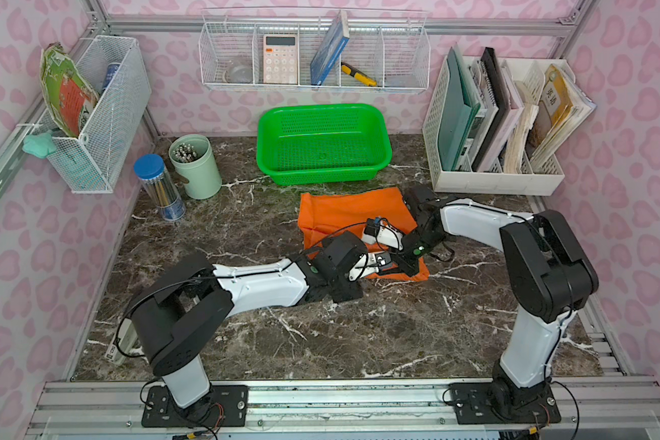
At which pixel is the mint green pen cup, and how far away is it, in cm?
(193, 153), 95.6 cm
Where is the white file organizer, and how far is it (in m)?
(471, 123), 0.883 m
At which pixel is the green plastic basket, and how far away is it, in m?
(304, 144), 1.208 m
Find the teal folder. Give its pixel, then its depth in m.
(460, 114), 0.882 m
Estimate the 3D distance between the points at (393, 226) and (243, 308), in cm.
41.3
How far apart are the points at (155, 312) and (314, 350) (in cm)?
44.8
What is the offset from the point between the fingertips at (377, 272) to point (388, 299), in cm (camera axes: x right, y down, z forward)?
2.4, 5.9, -1.7
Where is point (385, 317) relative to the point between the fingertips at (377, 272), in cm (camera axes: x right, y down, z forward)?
1.1, 9.0, -4.4
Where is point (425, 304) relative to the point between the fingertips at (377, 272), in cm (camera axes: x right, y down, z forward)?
10.8, 6.8, -2.5
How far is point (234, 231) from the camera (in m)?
1.010
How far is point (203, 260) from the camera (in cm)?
50.4
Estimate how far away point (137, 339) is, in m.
0.836
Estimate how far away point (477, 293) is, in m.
0.895
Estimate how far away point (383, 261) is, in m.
0.758
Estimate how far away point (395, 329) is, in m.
0.846
